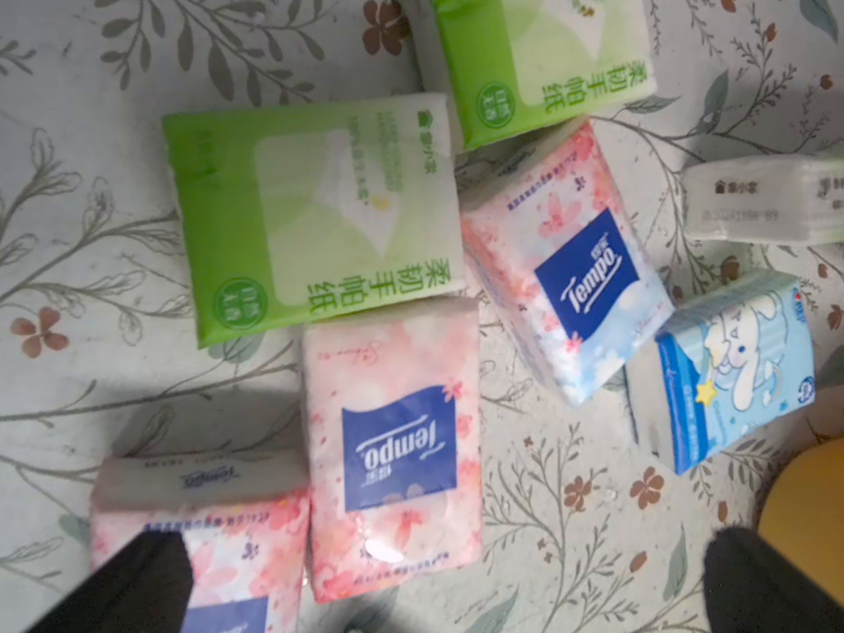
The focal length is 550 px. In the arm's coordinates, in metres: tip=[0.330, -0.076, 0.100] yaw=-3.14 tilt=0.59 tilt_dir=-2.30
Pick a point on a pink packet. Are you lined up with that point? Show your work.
Pink packet: pixel (389, 446)
Going straight down, the gripper lands at: (350, 438)
Offset right in the picture ≈ 0.011 m
Offset up in the picture ≈ -0.004 m
Picture right, in the arm's axes = (cos(yaw), sin(yaw)) = (cos(-3.14), sin(-3.14)) = (-1.000, -0.002)
Picture up, in the arm's axes = (-sin(yaw), cos(yaw)) = (0.002, -1.000)
Move = offset right * picture right + offset up * picture up = 0.011 * (-1.000, -0.002) + (-0.004) * (0.002, -1.000) = (-0.011, 0.004) m
New position = tip + move = (0.330, -0.076) + (-0.011, 0.004) = (0.319, -0.072) m
Distance to move = sqrt((-0.011)^2 + 0.004^2) = 0.012 m
Lined up (within 0.02 m)? 0.012 < 0.02, so yes
